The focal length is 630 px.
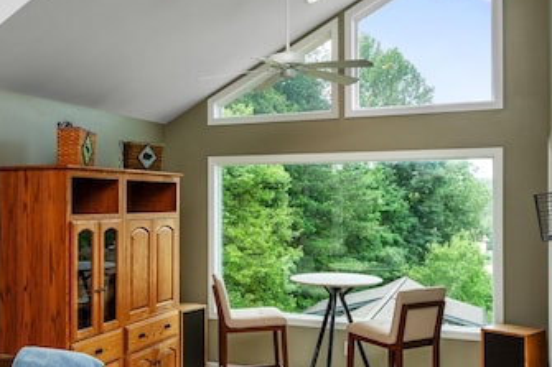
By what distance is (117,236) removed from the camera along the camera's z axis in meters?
4.36

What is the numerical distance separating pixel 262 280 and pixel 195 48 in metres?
2.25

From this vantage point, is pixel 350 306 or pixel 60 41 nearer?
pixel 60 41

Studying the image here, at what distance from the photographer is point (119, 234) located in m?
4.36

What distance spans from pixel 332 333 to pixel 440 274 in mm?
1071

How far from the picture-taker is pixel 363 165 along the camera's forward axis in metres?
5.55

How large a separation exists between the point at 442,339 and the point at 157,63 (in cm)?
315

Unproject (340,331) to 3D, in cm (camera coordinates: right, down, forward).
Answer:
(55, 128, 550)

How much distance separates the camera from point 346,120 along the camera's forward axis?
5.52 meters

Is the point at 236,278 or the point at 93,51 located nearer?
the point at 93,51

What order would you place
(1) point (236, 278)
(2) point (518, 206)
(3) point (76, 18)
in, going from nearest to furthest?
(3) point (76, 18), (2) point (518, 206), (1) point (236, 278)

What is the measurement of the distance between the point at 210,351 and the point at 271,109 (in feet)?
7.65

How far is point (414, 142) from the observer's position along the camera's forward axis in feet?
17.5

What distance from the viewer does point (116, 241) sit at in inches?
171

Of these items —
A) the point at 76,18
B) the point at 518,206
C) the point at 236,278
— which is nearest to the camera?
the point at 76,18

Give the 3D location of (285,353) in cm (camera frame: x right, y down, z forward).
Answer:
(7, 129, 479)

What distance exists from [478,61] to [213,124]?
2.35 metres

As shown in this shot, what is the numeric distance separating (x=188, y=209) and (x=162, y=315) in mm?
1302

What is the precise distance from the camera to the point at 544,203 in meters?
2.83

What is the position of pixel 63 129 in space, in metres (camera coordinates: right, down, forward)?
(-1.37, -0.35, 3.99)

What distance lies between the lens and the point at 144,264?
469 centimetres

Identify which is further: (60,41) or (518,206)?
(518,206)

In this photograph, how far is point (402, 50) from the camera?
5.42 metres
